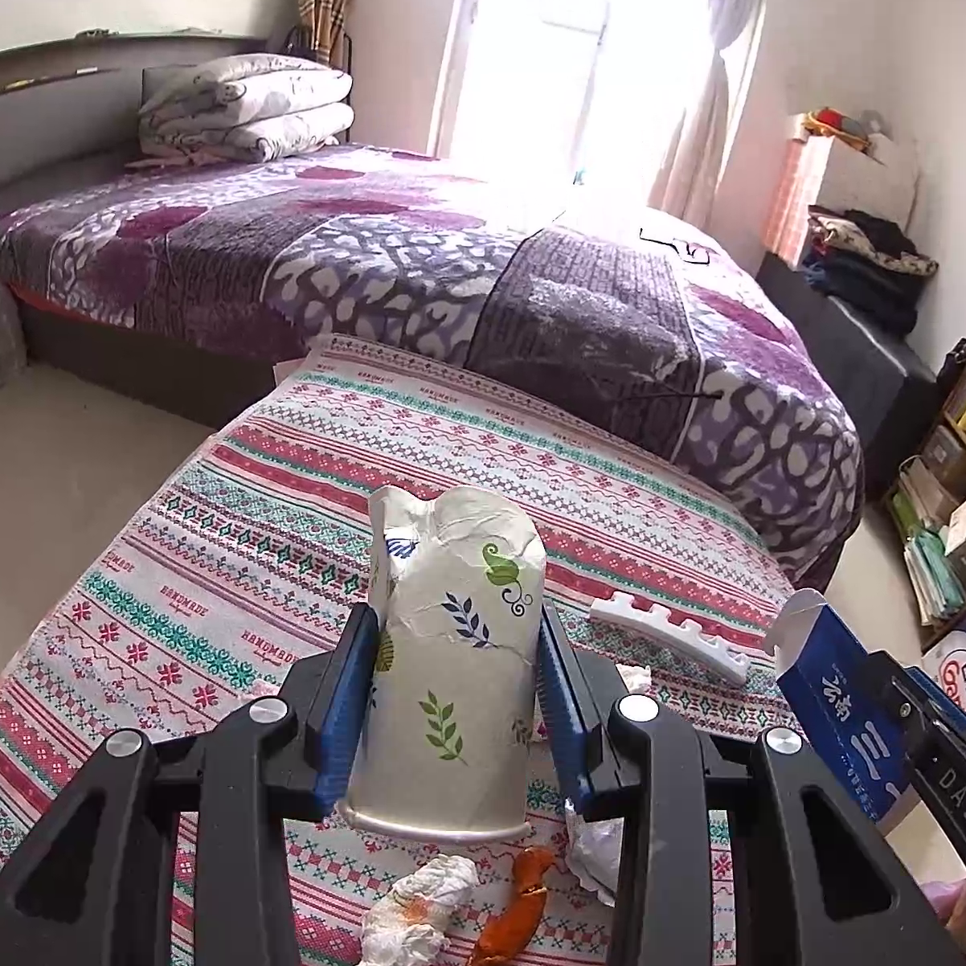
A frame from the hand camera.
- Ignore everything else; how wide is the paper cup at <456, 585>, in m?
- Something like 0.034 meters.
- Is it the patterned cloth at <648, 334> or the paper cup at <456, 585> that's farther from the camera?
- The patterned cloth, I'd say.
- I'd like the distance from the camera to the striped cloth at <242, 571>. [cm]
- It's 31.8 centimeters away.
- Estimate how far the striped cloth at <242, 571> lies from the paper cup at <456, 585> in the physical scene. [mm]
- About 260 millimeters apart.
